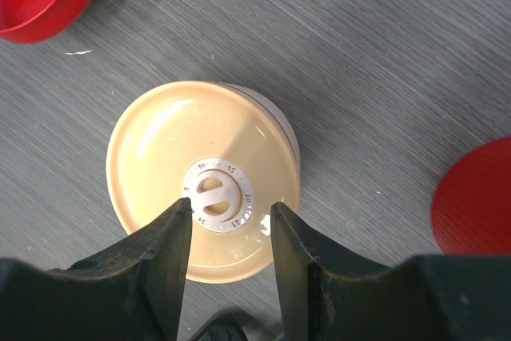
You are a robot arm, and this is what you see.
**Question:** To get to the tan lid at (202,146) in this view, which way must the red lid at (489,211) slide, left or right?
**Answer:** left

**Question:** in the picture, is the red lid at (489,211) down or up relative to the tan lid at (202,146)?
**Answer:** down

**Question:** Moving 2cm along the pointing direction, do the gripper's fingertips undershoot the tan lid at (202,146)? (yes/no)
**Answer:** yes

